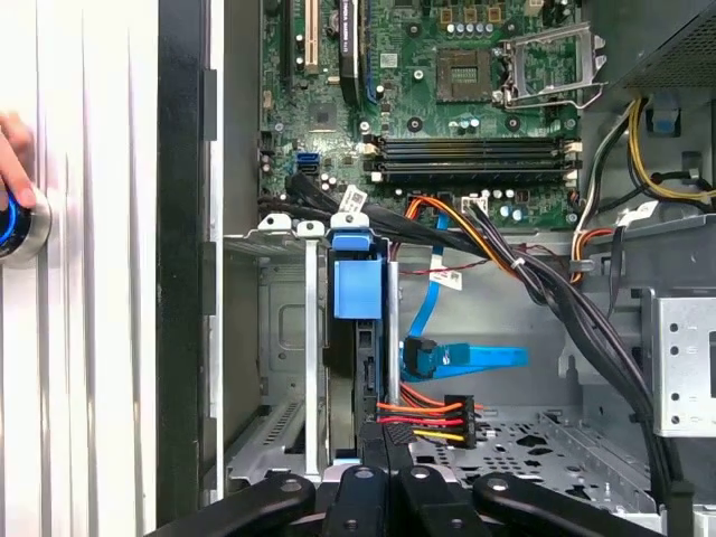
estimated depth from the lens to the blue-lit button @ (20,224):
35.4 centimeters
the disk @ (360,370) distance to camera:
20.6 centimeters
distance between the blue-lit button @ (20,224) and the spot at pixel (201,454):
28.7 centimeters
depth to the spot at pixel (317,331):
20.7 centimeters
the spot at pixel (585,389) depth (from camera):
33.5 centimeters
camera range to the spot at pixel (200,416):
19.0 centimeters
